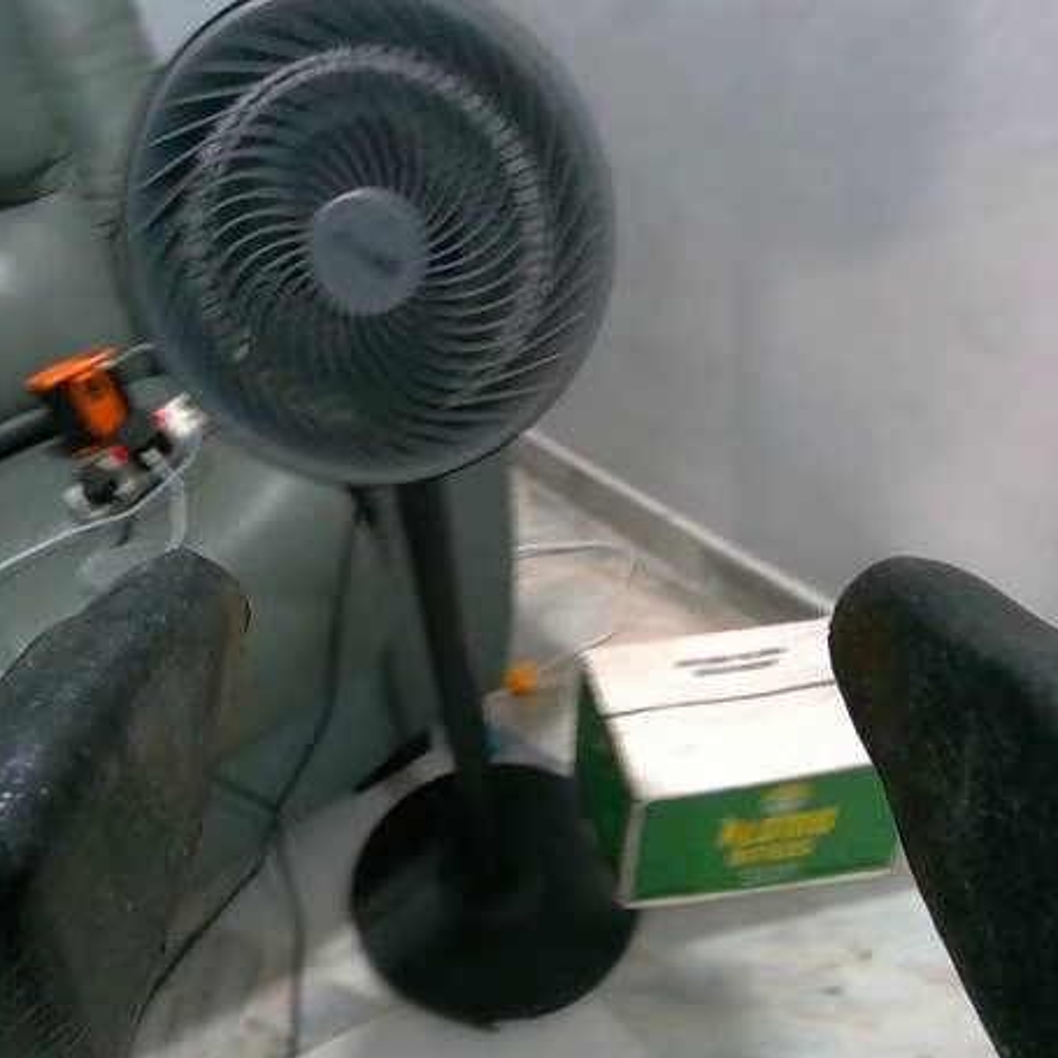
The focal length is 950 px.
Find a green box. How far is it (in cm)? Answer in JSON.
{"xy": [733, 787], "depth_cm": 83.0}
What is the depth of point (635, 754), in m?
0.864
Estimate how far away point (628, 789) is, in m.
0.846
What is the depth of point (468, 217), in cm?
48.4
